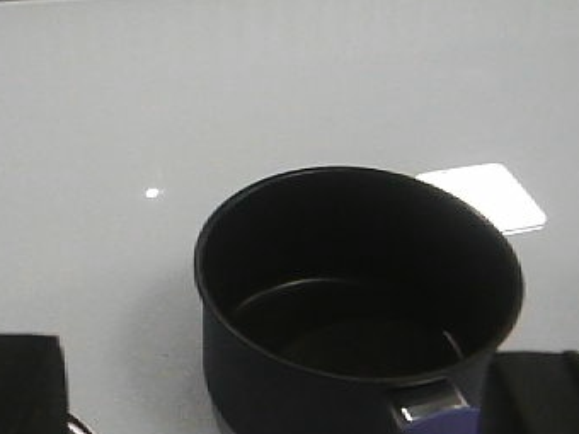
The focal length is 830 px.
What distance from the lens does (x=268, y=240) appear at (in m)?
0.507

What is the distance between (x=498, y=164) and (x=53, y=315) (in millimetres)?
366

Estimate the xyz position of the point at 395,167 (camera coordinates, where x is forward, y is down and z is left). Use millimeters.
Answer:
(662, -39, -84)

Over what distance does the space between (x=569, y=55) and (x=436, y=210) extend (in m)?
0.434

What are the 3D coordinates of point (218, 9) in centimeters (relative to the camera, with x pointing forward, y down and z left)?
(87.8, -21.9, 7.5)

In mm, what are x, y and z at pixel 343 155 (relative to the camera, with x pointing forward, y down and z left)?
(672, -49, -43)

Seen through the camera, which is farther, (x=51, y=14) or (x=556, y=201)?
(x=51, y=14)

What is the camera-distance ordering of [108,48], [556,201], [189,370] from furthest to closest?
[108,48] → [556,201] → [189,370]

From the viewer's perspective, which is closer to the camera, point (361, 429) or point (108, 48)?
point (361, 429)

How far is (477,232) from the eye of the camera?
462 mm

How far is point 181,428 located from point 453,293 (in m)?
0.173

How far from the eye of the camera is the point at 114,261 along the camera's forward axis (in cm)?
55.4

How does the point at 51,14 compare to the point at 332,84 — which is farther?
the point at 51,14

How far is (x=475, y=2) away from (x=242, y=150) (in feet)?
1.307

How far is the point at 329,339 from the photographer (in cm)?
50.1

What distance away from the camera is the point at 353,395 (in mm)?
375

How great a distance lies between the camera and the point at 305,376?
37.4cm

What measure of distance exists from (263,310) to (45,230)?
0.172 metres

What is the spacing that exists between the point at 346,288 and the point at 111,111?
0.289 m

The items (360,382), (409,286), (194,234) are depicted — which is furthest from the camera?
(194,234)

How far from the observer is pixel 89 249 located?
56.3 cm

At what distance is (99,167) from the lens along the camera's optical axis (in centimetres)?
64.0

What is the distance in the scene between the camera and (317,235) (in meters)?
0.518
